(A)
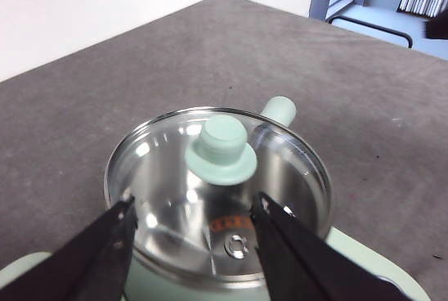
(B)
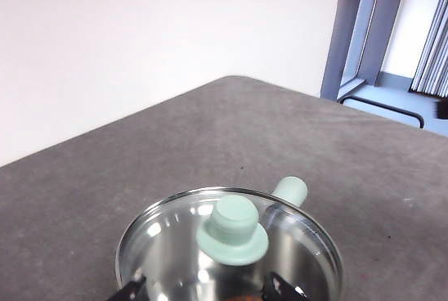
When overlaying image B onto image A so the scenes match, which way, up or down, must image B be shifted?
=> up
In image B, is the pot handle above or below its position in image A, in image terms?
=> below
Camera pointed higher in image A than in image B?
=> no
